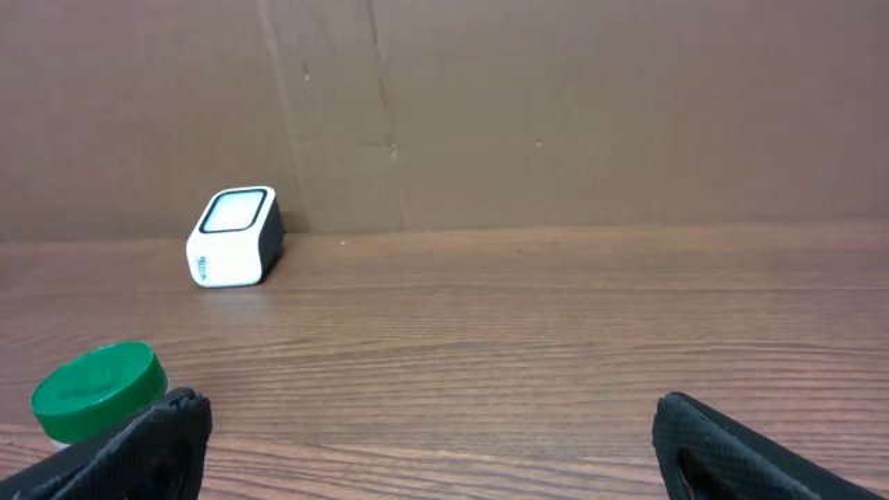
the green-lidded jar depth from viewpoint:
27.4 cm
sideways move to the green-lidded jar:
20.4 cm to the left
